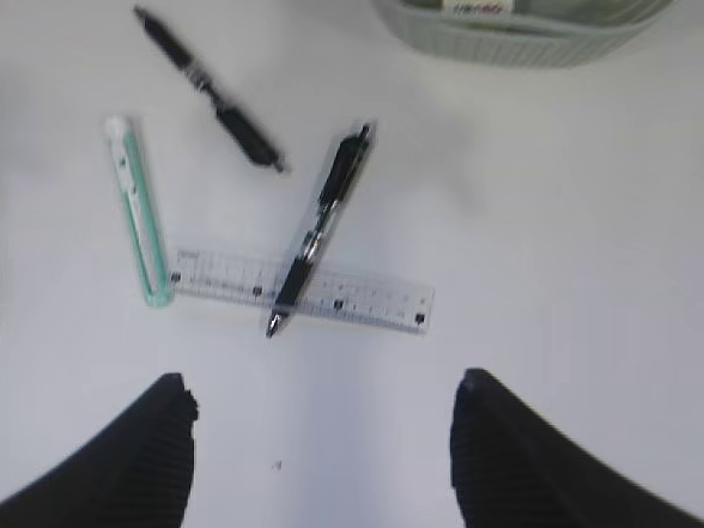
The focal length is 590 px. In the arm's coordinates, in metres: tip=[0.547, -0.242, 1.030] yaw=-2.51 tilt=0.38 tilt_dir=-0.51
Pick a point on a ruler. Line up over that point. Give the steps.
Ruler: at (357, 290)
Spot straight below the gripper: (375, 276)
Error right in the image ≈ -0.010 m
Error up in the image ≈ -0.009 m
Image right, in the arm's axes = (cos(yaw), sin(yaw)) = (cos(-2.51), sin(-2.51)) = (-0.807, -0.590)
Image up, in the arm's axes = (-sin(yaw), cos(yaw)) = (0.590, -0.807)
Move = error right * image right + error up * image up = -0.010 * (-0.807, -0.590) + (-0.009) * (0.590, -0.807) = (0.003, 0.013) m
Goal = tip + move = (0.547, -0.242) + (0.003, 0.013) = (0.550, -0.229) m
Distance to move = sqrt(0.003^2 + 0.013^2) = 0.013 m
Already lined up (within 0.02 m)? 0.013 < 0.02, so yes
